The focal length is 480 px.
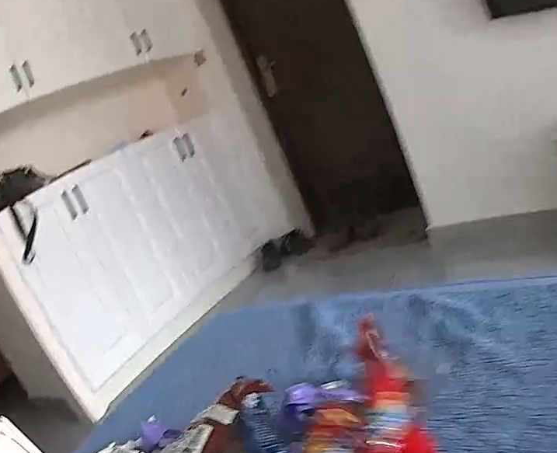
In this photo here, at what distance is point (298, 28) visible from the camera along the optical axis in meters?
2.496

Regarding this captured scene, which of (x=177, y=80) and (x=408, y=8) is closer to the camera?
(x=408, y=8)

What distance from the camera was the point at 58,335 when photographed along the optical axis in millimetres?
1750

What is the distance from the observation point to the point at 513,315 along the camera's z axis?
37.2cm

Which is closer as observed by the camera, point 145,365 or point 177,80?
point 145,365

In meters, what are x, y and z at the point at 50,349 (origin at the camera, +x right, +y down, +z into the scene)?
(-0.926, 0.415, 1.708)

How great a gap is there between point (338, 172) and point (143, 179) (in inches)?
42.63

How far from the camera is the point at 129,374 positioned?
1965mm

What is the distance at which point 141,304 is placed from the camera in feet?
6.870

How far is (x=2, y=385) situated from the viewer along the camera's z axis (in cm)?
296.3

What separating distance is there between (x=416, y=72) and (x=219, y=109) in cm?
134.0

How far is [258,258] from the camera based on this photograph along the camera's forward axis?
107.72 inches

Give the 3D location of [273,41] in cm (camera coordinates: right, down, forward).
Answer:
(-7.1, -107.0, 261.5)

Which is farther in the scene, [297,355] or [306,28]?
[306,28]

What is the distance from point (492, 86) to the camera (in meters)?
1.496

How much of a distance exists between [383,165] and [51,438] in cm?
213.4

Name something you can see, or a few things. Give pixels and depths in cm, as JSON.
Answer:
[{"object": "red wrapper", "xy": [390, 421], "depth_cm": 27.0}]

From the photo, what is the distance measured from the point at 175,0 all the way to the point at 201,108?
2.286 feet
